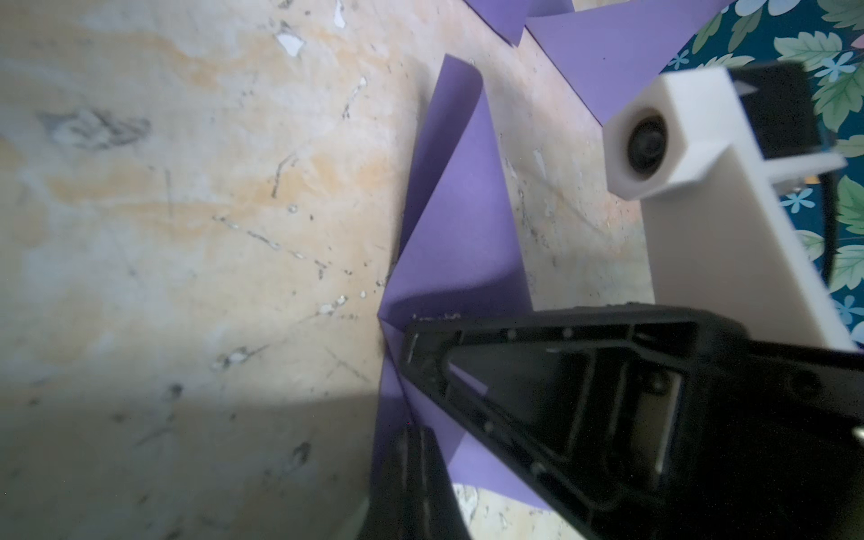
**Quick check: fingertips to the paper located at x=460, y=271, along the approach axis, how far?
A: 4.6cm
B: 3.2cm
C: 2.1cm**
B

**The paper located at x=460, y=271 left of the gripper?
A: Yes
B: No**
B

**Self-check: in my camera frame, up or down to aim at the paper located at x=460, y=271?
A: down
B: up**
B

